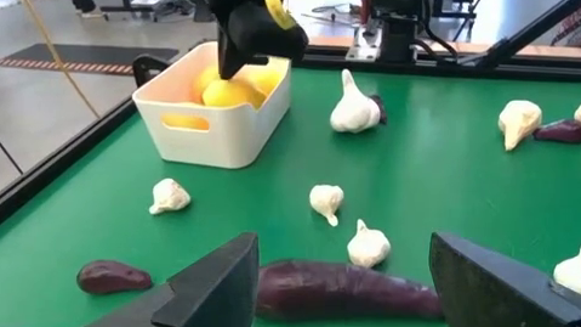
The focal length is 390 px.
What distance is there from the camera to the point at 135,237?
392 millimetres

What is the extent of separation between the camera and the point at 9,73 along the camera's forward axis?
146.22 inches

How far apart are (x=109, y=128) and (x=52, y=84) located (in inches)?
133.26

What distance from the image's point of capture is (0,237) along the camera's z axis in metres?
0.41

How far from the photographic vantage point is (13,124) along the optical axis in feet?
9.34

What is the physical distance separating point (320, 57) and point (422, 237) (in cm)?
46.0

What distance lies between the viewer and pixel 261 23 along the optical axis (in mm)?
337

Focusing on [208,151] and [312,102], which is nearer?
[208,151]

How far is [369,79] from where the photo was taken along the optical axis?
675 millimetres

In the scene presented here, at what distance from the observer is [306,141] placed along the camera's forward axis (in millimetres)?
520

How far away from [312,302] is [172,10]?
5409mm

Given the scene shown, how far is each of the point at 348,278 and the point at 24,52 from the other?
4925 mm

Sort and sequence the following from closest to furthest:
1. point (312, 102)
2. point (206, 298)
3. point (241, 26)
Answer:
point (206, 298) < point (241, 26) < point (312, 102)

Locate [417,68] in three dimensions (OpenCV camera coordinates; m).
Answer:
(0.217, -0.160, 0.668)

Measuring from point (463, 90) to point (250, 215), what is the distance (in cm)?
41.5

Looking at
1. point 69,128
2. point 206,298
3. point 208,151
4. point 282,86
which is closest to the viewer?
point 206,298

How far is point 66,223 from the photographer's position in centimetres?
41.9

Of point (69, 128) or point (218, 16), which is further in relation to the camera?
point (69, 128)

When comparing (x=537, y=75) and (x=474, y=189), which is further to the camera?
(x=537, y=75)

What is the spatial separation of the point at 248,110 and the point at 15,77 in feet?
13.23

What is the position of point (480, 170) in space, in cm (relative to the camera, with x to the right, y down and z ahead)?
(21.8, 0.8, 44.0)

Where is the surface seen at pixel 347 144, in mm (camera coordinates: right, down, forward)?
(74, -24, 507)

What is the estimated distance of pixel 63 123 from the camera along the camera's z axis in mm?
2809
